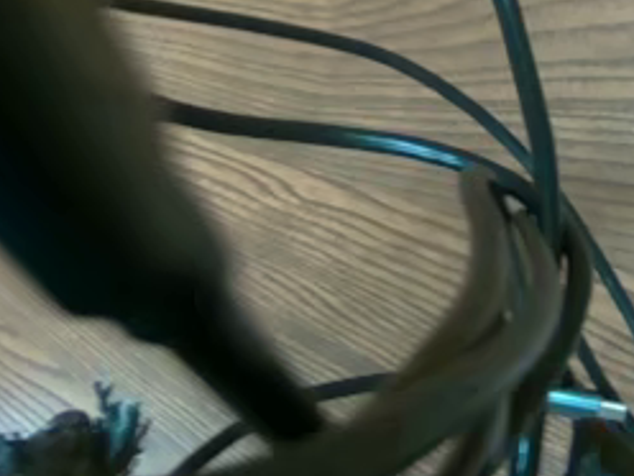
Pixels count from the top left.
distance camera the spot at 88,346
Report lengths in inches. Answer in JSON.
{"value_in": 20.4}
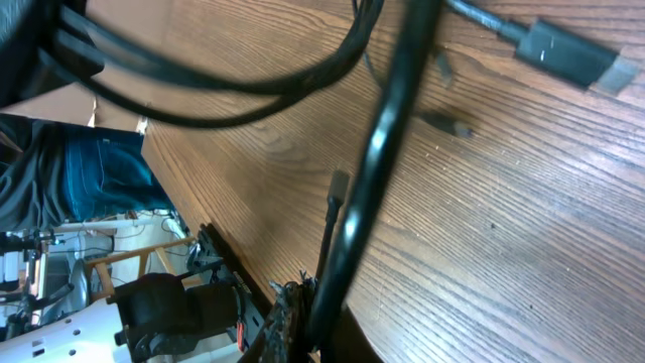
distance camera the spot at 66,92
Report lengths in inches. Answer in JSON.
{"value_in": 27.9}
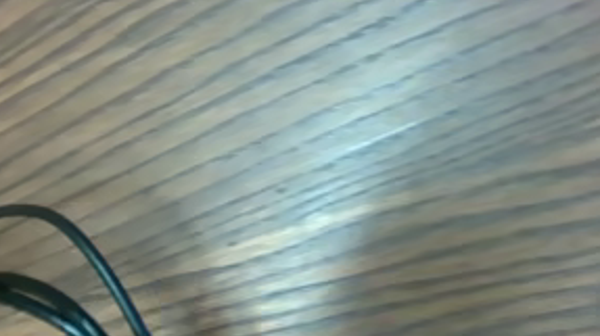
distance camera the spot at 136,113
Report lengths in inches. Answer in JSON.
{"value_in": 9.6}
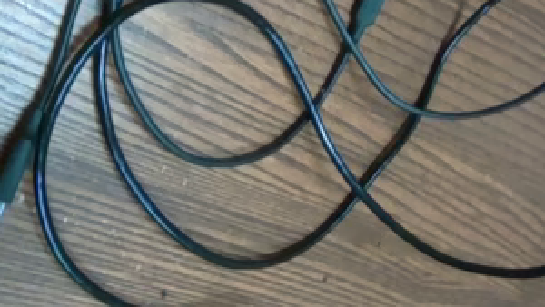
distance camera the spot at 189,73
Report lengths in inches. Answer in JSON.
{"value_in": 10.2}
